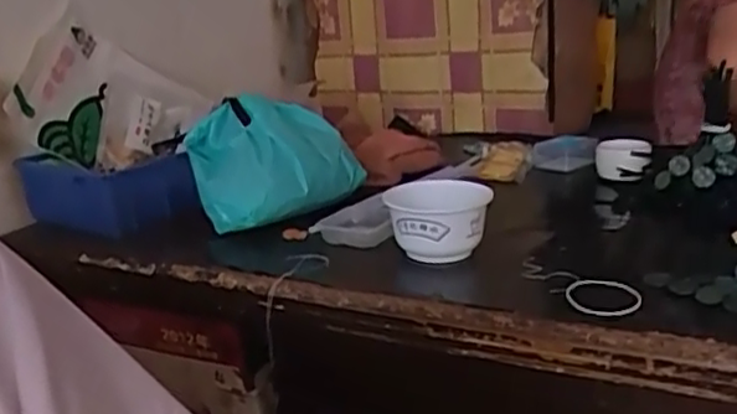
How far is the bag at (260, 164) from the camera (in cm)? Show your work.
Endpoints: (200, 200), (340, 133)
Actual size ≈ 19.5 cm
Apparent size = √((340 - 200)² + (200 - 133)²) = 155 px
Focal length ≈ 750 px
Distance = focal length × actual size / apparent size = 750 × 19.5 / 155 = 94.4 cm
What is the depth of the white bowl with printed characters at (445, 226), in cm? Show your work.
Endpoints: (382, 198), (493, 198)
Actual size ≈ 12.3 cm
Apparent size = 493 - 382 = 111 px
Distance = focal length × actual size / apparent size = 750 × 12.3 / 111 = 83.1 cm
